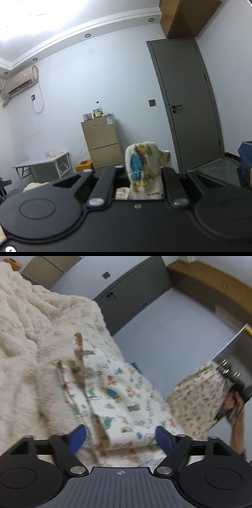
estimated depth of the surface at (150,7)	1.81m.
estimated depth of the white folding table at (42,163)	1.80m.
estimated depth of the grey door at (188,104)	2.11m.
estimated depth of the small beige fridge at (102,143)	1.72m.
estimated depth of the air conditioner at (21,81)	2.18m.
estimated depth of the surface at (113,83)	2.18m.
